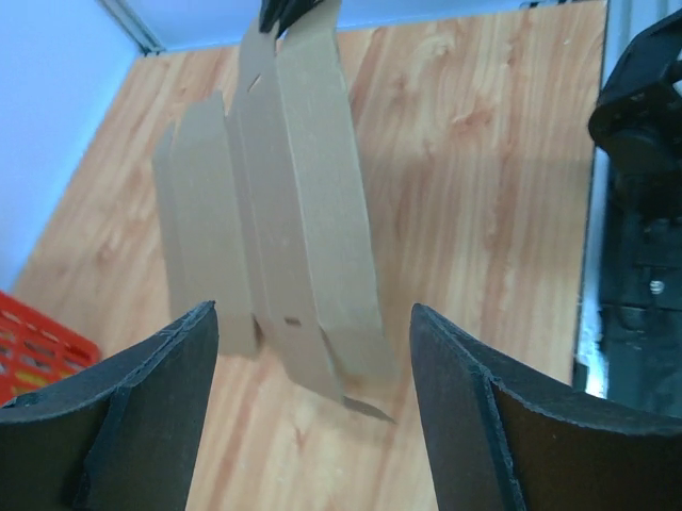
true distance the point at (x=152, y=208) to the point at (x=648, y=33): 542 mm
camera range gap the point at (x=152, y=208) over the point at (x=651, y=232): 227 mm
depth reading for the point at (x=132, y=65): 776 mm
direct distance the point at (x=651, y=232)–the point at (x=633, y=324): 76 mm
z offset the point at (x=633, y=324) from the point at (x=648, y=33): 52 mm
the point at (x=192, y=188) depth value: 453 mm
